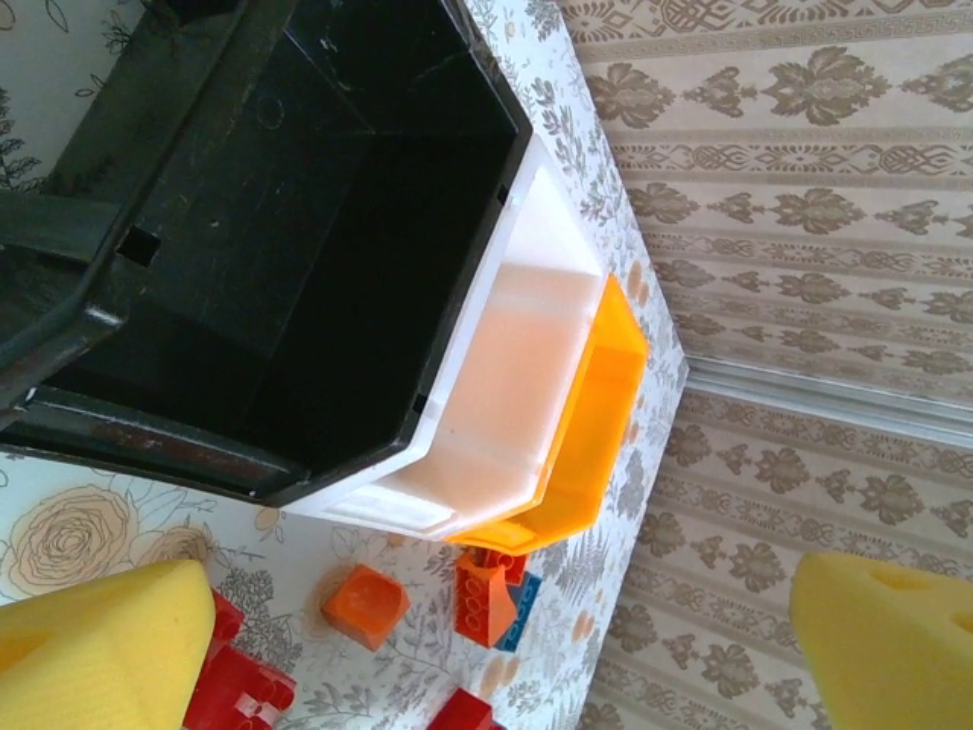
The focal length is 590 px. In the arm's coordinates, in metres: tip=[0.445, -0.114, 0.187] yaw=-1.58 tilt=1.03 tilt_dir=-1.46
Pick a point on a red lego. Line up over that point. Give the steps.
Red lego: pixel (240, 692)
Going straight down, the gripper lands at: (100, 420)
Gap right in the image ≈ 0.037 m
Gap up in the image ≈ -0.152 m
Image right, in the arm's axes = (cos(yaw), sin(yaw)) = (cos(-1.58), sin(-1.58)) = (-0.009, -1.000)
Image up, in the arm's axes = (-sin(yaw), cos(yaw)) = (1.000, -0.009)
Move = gap right * image right + gap up * image up = 0.037 * (-0.009, -1.000) + (-0.152) * (1.000, -0.009) = (-0.152, -0.036) m
Target = tip + move = (0.445, -0.114) + (-0.152, -0.036) = (0.293, -0.150) m
Distance to move = sqrt((-0.152)^2 + (-0.036)^2) = 0.156 m
Lined up before moving (within 0.02 m)? 0.156 >= 0.02, so no
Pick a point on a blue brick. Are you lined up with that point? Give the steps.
Blue brick: pixel (525, 593)
Going straight down, the gripper lands at: (100, 420)
Gap right in the image ≈ 0.279 m
Gap up in the image ≈ -0.275 m
Image right, in the arm's axes = (cos(yaw), sin(yaw)) = (cos(-1.58), sin(-1.58)) = (-0.009, -1.000)
Image up, in the arm's axes = (-sin(yaw), cos(yaw)) = (1.000, -0.009)
Move = gap right * image right + gap up * image up = 0.279 * (-0.009, -1.000) + (-0.275) * (1.000, -0.009) = (-0.278, -0.277) m
Target = tip + move = (0.445, -0.114) + (-0.278, -0.277) = (0.167, -0.391) m
Distance to move = sqrt((-0.278)^2 + (-0.277)^2) = 0.392 m
Lined up (within 0.02 m)? 0.392 >= 0.02, so no
